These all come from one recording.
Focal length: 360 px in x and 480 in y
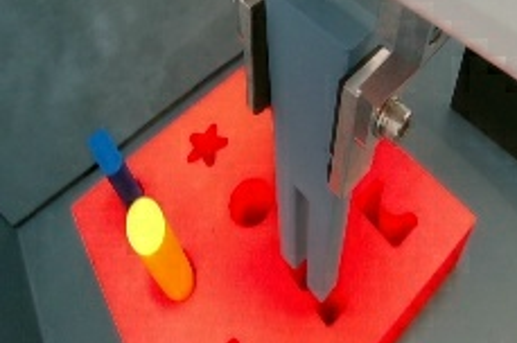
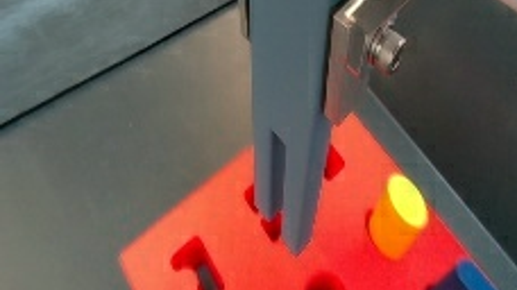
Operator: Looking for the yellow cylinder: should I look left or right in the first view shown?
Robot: Left.
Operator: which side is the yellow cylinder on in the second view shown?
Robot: Right.
